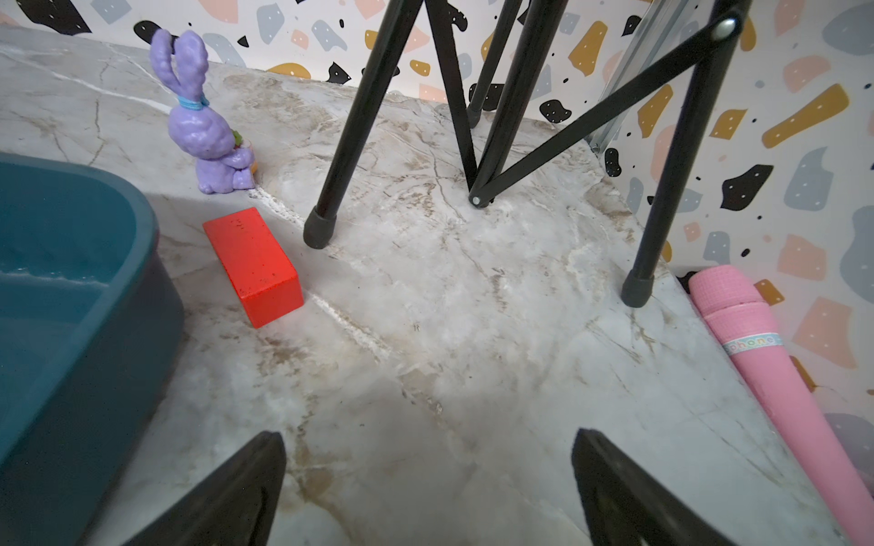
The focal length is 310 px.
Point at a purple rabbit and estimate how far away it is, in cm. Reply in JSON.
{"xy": [198, 129], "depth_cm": 18.7}
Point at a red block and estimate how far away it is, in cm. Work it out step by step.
Pixel: (259, 268)
Endpoints: (231, 214), (283, 315)
Span in pixels = sqrt((283 - 231)^2 + (315 - 214)^2) = 114 px
Actual span: about 6.2 cm
Depth = focal length * actual span / span in pixels = 310 * 6.2 / 114 = 16.9 cm
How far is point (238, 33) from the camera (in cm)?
35.2
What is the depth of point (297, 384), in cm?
15.5
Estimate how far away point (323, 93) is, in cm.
34.0
